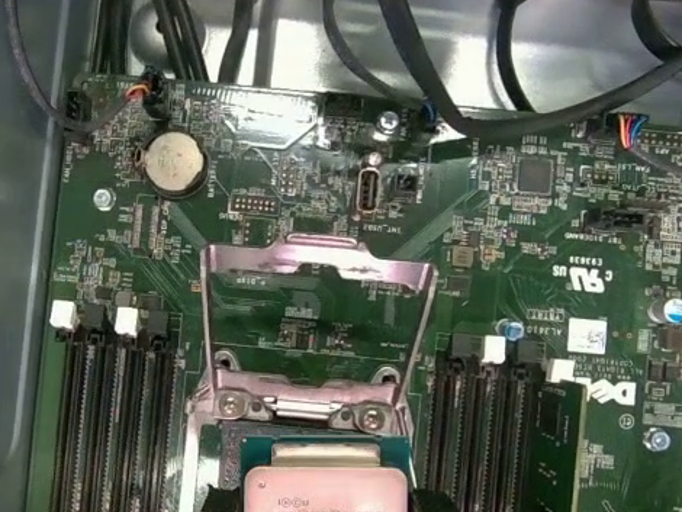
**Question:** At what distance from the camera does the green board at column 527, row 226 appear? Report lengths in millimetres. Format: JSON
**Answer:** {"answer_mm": 204}

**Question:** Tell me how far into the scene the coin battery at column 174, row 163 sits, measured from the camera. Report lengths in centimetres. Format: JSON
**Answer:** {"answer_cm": 19.1}

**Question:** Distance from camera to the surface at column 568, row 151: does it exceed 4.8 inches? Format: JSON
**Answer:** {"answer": true}

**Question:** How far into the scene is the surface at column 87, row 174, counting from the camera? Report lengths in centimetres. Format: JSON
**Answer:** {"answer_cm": 19.5}

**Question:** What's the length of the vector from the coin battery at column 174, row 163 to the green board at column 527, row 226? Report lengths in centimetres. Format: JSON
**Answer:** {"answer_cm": 12.2}

